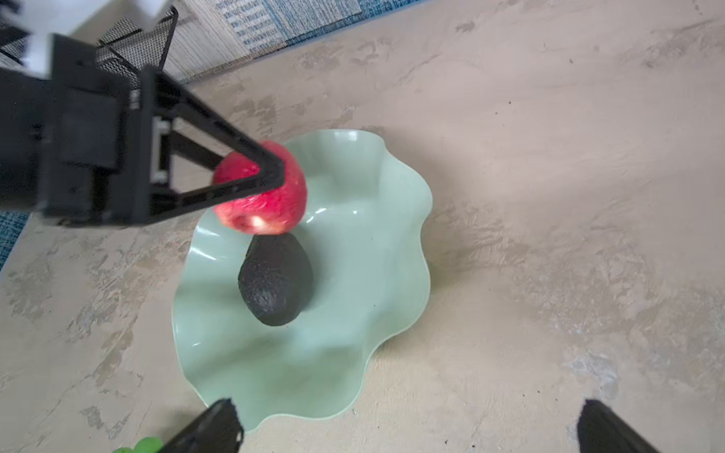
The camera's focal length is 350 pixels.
Query: So how far is point (x=227, y=374) from point (x=216, y=377)? Use metres. Digits only.
Result: 0.008
Query: How far is point (x=329, y=149) from me, looking through this camera? Use metres. Digits only.
Result: 0.312
Query: Camera distance of point (x=571, y=87)? Use metres. Digits only.
Result: 0.299
Query: Which of point (x=216, y=377) and point (x=155, y=322) is at the front, depth-wise?
Result: point (x=216, y=377)
Query: At what distance from the camera does point (x=363, y=327) appear? Use metres. Digits only.
Result: 0.291
